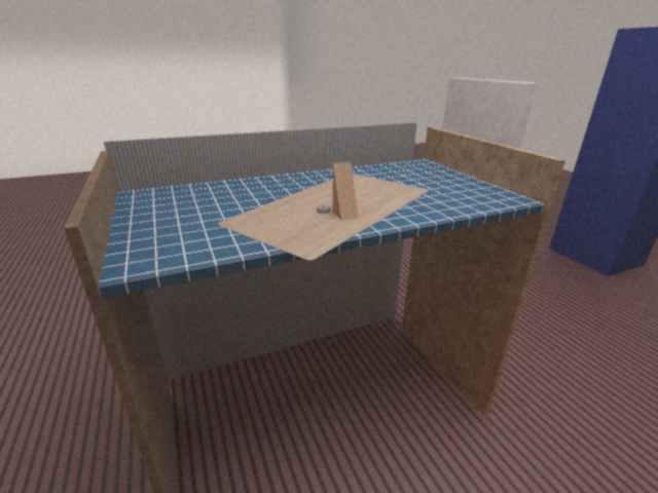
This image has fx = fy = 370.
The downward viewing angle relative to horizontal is 27 degrees.
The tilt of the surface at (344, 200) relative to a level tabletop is 63 degrees.
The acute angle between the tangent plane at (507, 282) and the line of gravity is 0 degrees.
